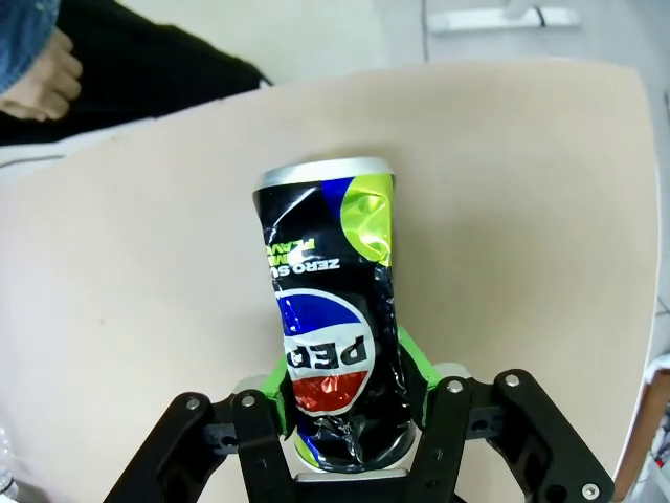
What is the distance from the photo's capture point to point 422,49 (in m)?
0.91

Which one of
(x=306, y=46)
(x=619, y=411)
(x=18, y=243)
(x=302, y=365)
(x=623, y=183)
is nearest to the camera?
(x=302, y=365)

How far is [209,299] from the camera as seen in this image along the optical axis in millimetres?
178

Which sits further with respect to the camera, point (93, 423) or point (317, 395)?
point (93, 423)

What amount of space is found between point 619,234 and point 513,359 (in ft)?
0.27

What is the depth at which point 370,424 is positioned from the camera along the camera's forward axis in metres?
0.12

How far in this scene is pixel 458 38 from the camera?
2.925 ft

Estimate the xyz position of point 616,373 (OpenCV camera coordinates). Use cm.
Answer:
(15.6, 6.3, 16.3)

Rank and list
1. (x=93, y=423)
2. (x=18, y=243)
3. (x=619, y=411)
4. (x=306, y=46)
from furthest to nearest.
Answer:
(x=306, y=46) → (x=93, y=423) → (x=18, y=243) → (x=619, y=411)

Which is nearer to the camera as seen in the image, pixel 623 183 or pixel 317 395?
pixel 317 395

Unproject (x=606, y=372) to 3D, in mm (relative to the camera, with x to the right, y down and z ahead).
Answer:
(148, 61, 163)

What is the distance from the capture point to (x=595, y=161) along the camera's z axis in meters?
0.14

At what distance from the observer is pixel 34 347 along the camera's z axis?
207 mm

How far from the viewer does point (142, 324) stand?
0.614 ft

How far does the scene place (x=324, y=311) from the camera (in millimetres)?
118

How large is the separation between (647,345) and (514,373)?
13.1 centimetres

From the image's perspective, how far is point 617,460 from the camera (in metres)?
0.18

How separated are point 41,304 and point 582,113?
326mm

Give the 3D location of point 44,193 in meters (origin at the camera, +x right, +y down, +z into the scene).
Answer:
(-0.174, -0.039, 0.178)

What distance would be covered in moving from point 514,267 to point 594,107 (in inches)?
3.39

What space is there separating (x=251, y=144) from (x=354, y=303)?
8.7 centimetres

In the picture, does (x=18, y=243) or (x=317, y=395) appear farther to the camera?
(x=18, y=243)
